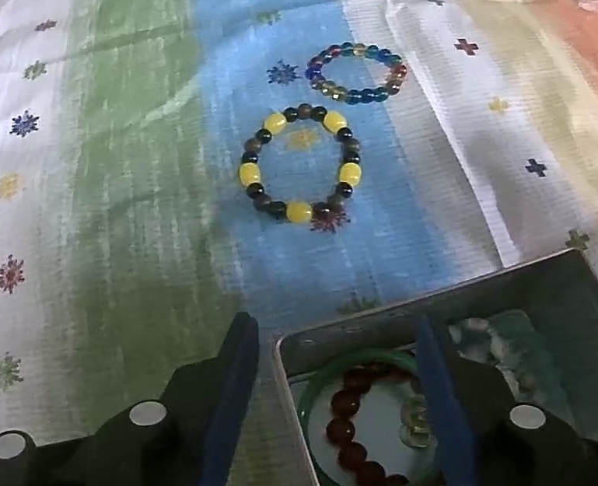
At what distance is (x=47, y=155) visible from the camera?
0.911ft

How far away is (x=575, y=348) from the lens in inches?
7.73

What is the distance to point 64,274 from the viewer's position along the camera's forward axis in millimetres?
239

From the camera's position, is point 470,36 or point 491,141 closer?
point 491,141

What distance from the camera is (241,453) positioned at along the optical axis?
204 mm

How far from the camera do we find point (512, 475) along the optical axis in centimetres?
6.6

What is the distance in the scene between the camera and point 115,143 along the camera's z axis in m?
0.284

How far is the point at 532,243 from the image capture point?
0.848 feet

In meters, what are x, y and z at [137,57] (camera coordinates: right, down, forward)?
(-0.122, -0.134, 0.322)

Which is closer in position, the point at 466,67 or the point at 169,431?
the point at 169,431

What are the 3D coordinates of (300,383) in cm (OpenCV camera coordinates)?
(0.0, 6.7, 22.2)

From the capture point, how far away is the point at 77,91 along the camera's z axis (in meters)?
0.306

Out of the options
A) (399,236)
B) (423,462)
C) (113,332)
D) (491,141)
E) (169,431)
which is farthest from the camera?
(491,141)

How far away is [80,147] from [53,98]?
0.194 ft

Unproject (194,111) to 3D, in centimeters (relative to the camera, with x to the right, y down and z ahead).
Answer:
(-6.9, -8.5, 29.9)

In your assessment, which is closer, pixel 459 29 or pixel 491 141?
pixel 491 141

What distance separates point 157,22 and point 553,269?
328mm

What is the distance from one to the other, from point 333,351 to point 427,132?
0.162m

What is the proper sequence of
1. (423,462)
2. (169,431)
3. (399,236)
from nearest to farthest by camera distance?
(169,431), (423,462), (399,236)

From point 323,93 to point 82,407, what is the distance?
239 millimetres

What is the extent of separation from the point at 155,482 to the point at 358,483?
15.8 cm

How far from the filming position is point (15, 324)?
0.224 m

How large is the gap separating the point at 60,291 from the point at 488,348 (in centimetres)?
22.6
